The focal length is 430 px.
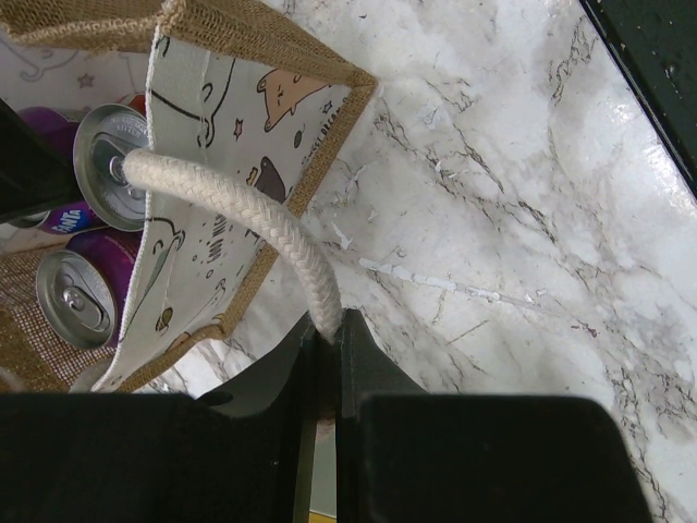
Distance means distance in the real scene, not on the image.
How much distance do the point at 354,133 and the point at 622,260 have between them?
0.168 m

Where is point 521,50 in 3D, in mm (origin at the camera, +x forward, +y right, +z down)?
(220, 88, -113)

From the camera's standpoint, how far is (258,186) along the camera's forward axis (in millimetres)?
212

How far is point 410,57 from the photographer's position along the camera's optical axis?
23.9 cm

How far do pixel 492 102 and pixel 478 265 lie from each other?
0.092 m

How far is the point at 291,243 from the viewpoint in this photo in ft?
0.374

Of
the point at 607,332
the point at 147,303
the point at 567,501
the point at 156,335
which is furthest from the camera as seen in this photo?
the point at 607,332

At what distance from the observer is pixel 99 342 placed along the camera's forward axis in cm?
21.8

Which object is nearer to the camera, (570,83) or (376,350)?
(376,350)

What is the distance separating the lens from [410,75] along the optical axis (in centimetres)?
24.2

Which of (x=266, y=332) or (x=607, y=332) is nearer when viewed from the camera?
(x=607, y=332)

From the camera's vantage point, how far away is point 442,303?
27.0 centimetres

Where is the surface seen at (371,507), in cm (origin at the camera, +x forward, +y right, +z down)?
(3.0, 0.1, 1.7)

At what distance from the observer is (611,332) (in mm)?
240

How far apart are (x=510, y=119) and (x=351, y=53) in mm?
99

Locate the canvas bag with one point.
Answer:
[251,120]

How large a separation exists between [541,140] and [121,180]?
0.209 m

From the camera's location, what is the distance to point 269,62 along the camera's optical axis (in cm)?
16.9
